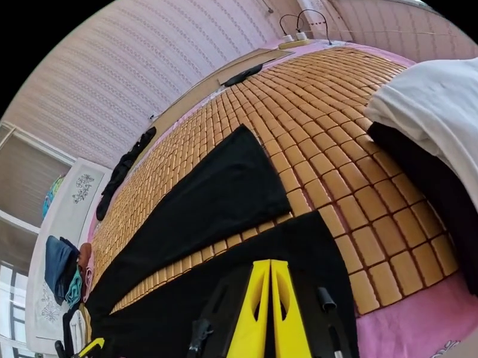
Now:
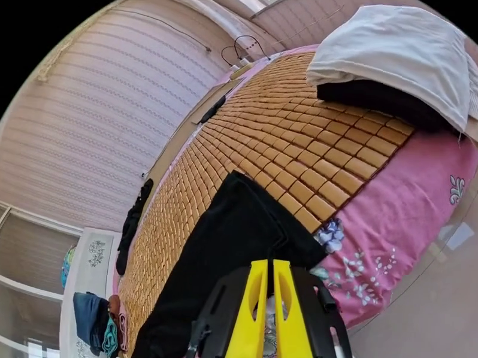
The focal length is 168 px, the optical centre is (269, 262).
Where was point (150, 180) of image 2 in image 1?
[154, 129]
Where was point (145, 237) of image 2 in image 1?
[127, 196]
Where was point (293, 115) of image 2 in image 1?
[323, 140]
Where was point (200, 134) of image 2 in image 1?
[217, 100]
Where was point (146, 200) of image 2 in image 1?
[143, 149]
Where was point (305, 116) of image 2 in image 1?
[337, 151]
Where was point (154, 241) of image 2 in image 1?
[132, 209]
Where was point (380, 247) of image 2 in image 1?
out of view
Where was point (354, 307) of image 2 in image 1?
out of view
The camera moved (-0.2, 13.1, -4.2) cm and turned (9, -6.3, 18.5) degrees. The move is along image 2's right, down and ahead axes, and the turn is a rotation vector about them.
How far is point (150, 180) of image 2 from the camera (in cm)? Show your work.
Match in image 1: (154, 129)
Lens distortion: too large to triangulate
Estimated depth ≈ 96.2 cm
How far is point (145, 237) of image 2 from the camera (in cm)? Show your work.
Match in image 1: (127, 196)
Lens distortion: too large to triangulate
Estimated depth ≈ 70.0 cm
